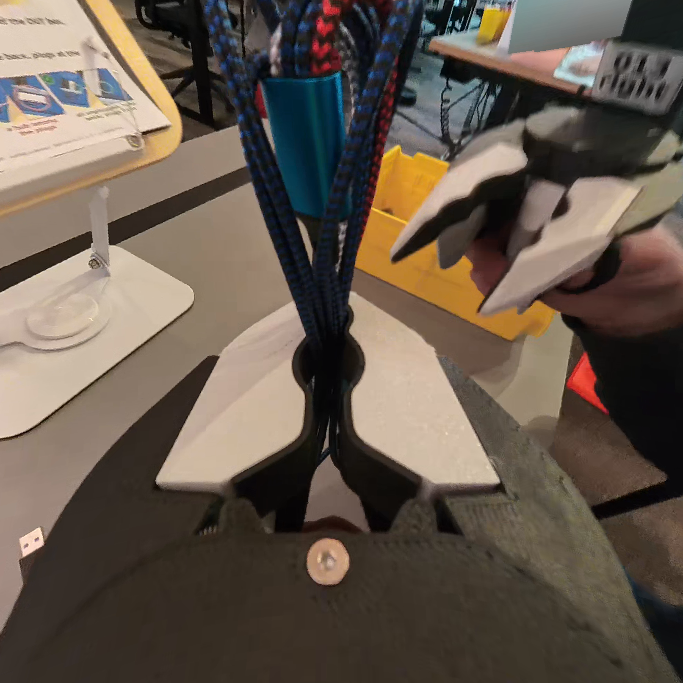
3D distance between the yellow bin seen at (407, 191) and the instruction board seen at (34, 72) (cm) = 47.8
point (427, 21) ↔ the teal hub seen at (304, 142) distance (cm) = 673.6
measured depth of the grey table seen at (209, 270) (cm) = 43.8
